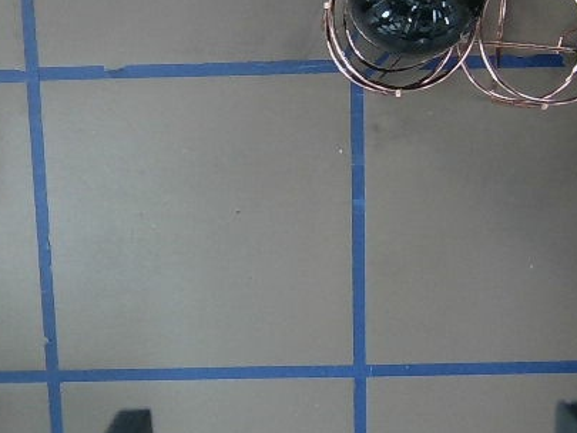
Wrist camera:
Work out how far the point at (x=130, y=359) is from the camera's viewpoint. Measure in mm. Answer: Around 536 mm
What distance separates the point at (x=93, y=289) from the point at (x=91, y=141) (mm)? Answer: Around 117 mm
From this vantage point, how far off is the point at (x=43, y=183) (mm)? Answer: Around 512 mm
What's the straight distance from the point at (x=130, y=359) over to the point at (x=334, y=271) (mm)? Answer: Around 177 mm
Kindly provide the distance between the point at (x=392, y=128) and the point at (x=43, y=183). Measure in mm. Answer: Around 271 mm
